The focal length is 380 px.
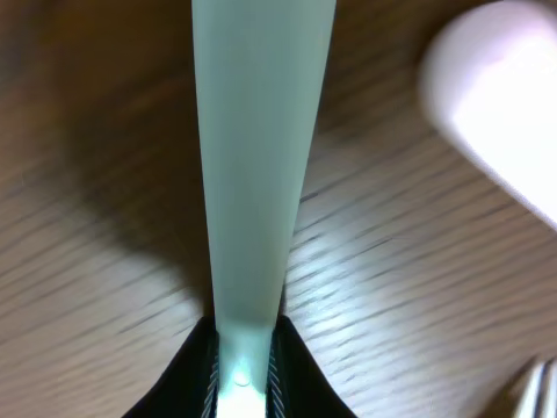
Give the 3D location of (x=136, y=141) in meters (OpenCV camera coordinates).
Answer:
(-0.028, -0.014, 0.072)

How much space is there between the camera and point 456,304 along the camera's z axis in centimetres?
9.9

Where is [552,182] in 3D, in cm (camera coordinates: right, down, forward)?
(5.5, -0.5, 8.1)

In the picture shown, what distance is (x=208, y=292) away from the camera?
0.09 meters

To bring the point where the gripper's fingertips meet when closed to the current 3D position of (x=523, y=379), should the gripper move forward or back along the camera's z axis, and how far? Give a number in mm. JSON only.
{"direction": "forward", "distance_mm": 19}

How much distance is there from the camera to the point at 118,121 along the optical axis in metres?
0.07

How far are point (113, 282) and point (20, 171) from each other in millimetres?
33

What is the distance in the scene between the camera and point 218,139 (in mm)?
71

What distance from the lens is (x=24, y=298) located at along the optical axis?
89mm

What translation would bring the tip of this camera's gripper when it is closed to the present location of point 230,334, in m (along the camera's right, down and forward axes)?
(-0.002, -0.003, -0.001)

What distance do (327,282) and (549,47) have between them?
2.41 inches

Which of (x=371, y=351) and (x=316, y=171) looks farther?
(x=371, y=351)

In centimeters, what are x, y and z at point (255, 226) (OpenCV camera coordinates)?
(-0.5, 0.4, 8.0)

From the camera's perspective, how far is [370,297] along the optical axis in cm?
9.6

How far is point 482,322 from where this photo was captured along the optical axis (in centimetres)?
10.2

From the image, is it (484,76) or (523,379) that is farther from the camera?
(523,379)

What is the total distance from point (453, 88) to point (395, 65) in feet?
0.04

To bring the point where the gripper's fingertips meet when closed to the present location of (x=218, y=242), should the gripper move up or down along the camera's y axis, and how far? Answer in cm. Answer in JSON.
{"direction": "up", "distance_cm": 2.7}

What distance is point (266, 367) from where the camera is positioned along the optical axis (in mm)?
98

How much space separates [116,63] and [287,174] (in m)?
0.04

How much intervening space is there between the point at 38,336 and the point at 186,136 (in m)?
0.07

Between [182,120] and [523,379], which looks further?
[523,379]

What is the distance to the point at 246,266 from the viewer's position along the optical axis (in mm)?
84

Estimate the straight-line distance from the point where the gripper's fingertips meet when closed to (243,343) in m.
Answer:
0.001

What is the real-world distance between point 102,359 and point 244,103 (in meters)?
0.08
